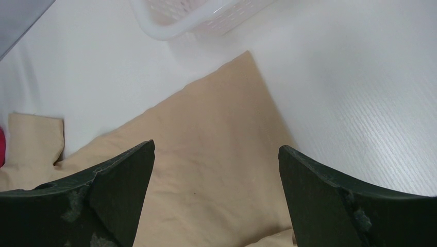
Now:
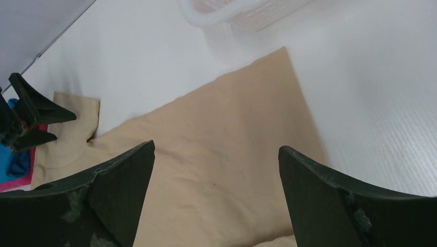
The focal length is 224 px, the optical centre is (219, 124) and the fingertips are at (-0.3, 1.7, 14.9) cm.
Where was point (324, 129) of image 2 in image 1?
[294, 128]
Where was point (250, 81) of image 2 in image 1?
[218, 87]
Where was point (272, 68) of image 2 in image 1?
[239, 72]
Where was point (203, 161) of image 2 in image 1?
[181, 172]
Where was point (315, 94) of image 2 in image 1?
[282, 95]
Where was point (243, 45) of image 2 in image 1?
[208, 51]
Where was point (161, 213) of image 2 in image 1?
[143, 229]
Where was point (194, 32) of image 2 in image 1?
[155, 44]
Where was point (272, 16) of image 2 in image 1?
[233, 21]
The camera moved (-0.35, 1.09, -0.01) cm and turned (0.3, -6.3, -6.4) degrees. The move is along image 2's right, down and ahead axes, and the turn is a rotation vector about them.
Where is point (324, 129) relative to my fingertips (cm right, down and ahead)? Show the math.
Same point in image 1: (294, 128)
Lens distortion: small, but the shift is too small to rely on once the turn is undone
Depth ≈ 24.2 cm
Right of the camera = (x - centre x) × depth / focal length = (324 - 219) × 24.2 / 224 = 11.3 cm
Down from the camera = (y - centre y) × depth / focal length = (129 - 124) × 24.2 / 224 = 0.5 cm
Offset = (right, down, depth) - fingertips = (11.3, 0.5, 24.2) - (-0.3, 1.7, 14.9) = (11.6, -1.2, 9.3) cm
Between the fingers? no
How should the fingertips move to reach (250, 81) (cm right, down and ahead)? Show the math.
Same point in image 1: (218, 87)
Lens distortion: small
Corrected for the turn = (218, 87) rotated by (-0.3, 6.3, 6.4) degrees = (247, 89)
Disparity in y = 89 - 81 = 8 px, too small to triangulate
Depth ≈ 29.1 cm
Right of the camera = (x - centre x) × depth / focal length = (250 - 219) × 29.1 / 224 = 4.0 cm
Down from the camera = (y - centre y) × depth / focal length = (81 - 124) × 29.1 / 224 = -5.6 cm
Offset = (right, down, depth) - fingertips = (4.0, -5.6, 29.1) - (-0.3, 1.7, 14.9) = (4.3, -7.3, 14.2) cm
Between the fingers? no
